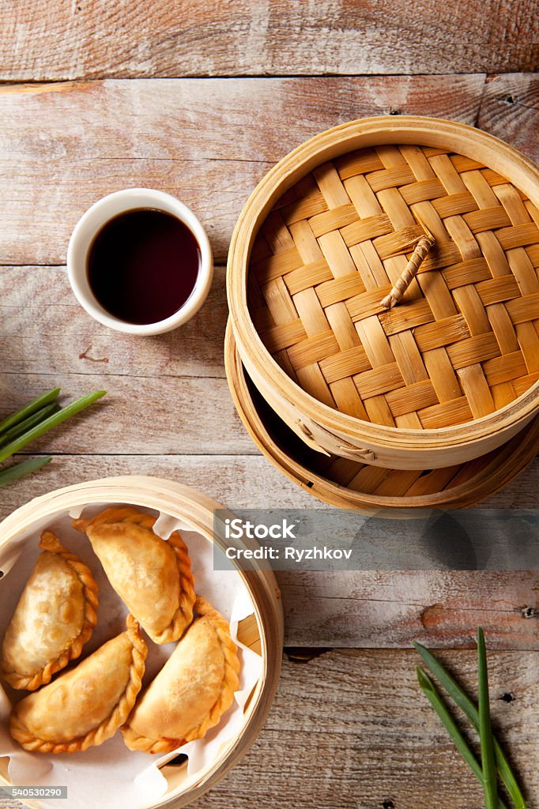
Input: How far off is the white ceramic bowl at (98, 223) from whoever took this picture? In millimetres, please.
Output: 520 mm.
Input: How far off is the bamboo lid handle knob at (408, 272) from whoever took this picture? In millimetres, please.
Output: 402 mm.
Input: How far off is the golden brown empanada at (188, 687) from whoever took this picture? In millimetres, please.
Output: 495 mm.
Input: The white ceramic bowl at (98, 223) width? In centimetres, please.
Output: It's about 8.2 cm across.
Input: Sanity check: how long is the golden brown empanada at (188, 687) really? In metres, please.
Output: close to 0.084 m
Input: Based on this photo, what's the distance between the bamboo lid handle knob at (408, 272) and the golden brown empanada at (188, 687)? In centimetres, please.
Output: About 26.0 cm, straight-line.
